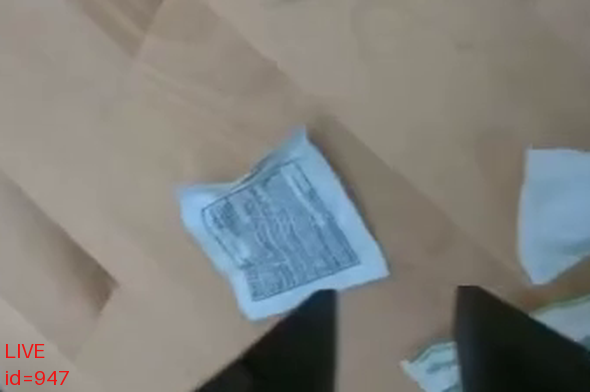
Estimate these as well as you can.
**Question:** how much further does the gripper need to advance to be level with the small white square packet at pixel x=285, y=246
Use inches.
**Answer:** 1.9 inches

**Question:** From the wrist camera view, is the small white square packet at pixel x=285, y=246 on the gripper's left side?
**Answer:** yes

